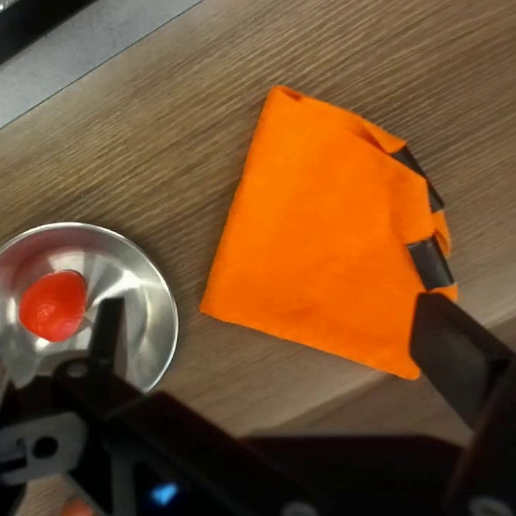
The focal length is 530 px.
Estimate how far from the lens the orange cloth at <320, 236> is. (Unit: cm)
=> It's 36.0 centimetres away.
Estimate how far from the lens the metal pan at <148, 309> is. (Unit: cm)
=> It's 37.6 centimetres away.
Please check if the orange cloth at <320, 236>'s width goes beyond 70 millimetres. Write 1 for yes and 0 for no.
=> 1
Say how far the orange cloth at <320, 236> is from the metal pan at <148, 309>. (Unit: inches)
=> I'd say 5.1 inches.
